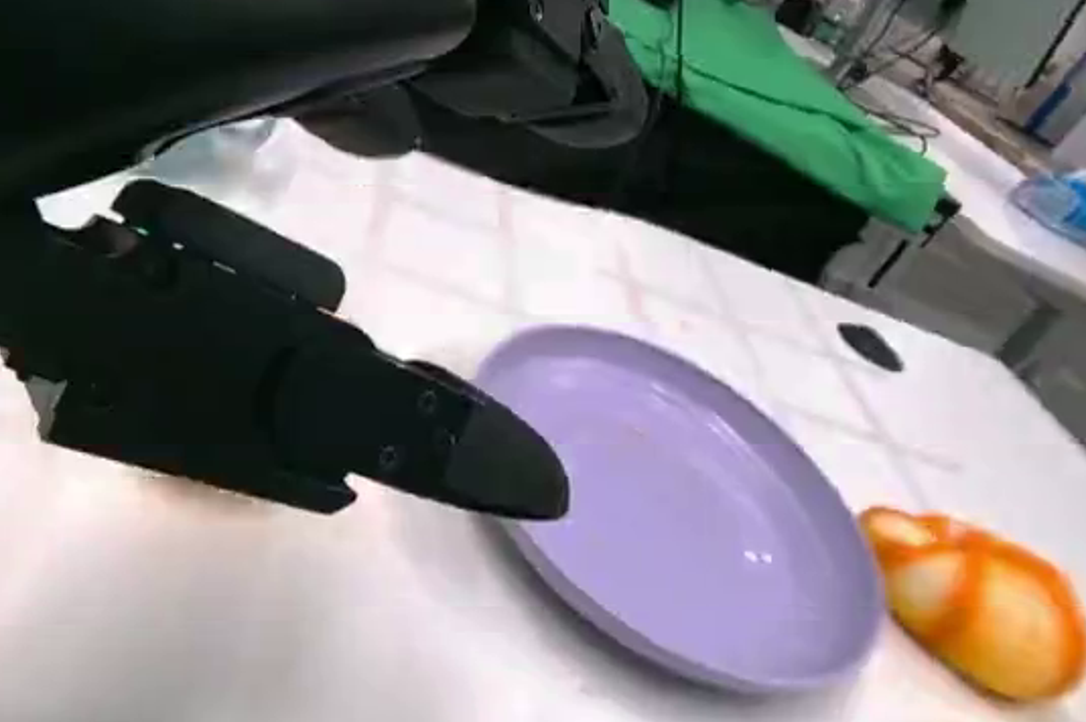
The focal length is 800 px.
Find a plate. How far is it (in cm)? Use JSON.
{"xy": [703, 544], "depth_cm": 35.7}
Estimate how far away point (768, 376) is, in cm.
52.7
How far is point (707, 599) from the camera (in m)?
0.329
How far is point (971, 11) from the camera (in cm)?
119.2
